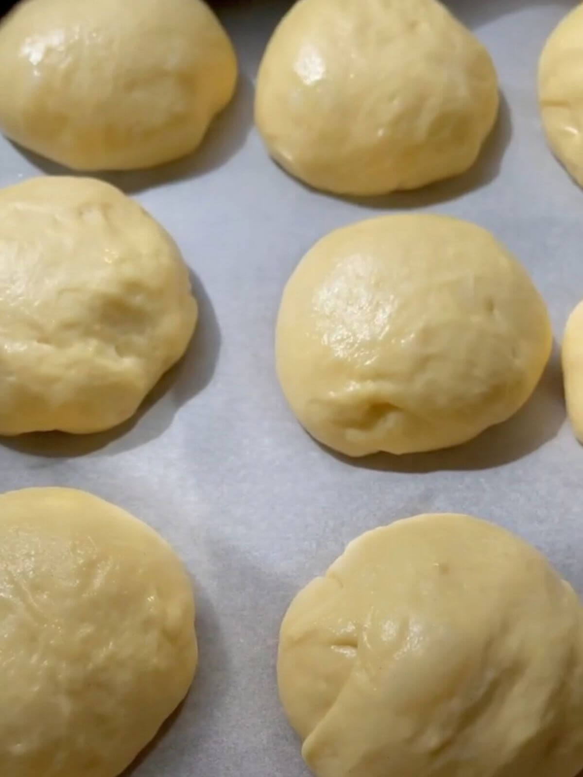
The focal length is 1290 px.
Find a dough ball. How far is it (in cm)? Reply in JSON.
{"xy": [409, 336], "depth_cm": 34.3}
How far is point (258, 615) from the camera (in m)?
0.34
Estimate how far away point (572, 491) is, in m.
0.35
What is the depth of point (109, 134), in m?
0.39
